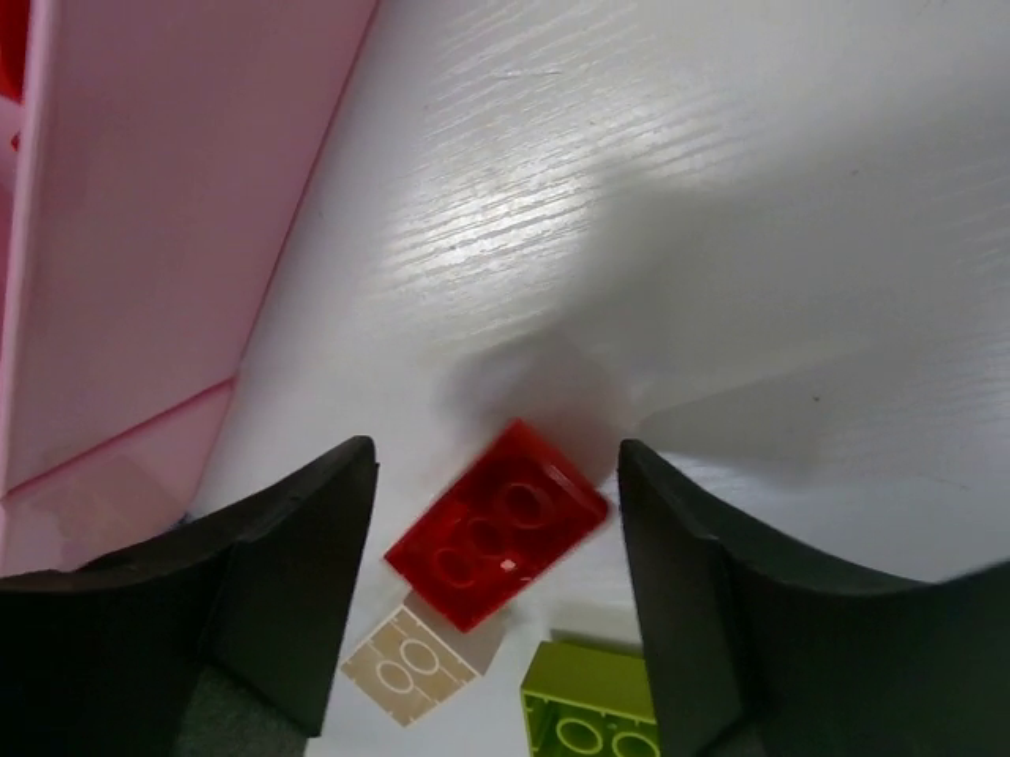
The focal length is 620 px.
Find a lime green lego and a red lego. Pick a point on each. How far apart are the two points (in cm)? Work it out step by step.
Lime green lego: pixel (587, 702), depth: about 16.5 cm
Red lego: pixel (521, 505), depth: about 15.1 cm
Offset across the image: about 5.9 cm
Depth offset = 16.5 - 15.1 = 1.4 cm
Total distance = sqrt(offset across the image^2 + depth offset^2) = sqrt(5.9^2 + 1.4^2) = 6.1 cm
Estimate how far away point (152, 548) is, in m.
0.083
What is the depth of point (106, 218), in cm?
10.7
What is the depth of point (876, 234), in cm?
11.9
